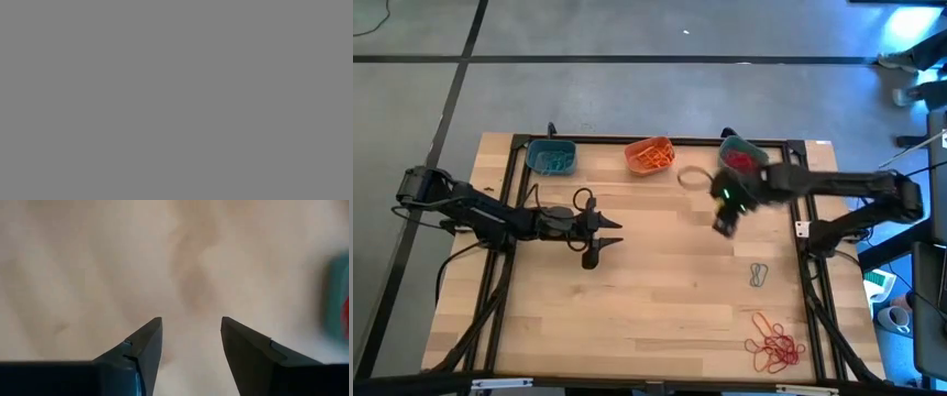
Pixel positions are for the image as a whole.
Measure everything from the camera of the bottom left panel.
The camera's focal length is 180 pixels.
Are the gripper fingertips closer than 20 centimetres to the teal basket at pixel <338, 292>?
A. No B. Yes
A
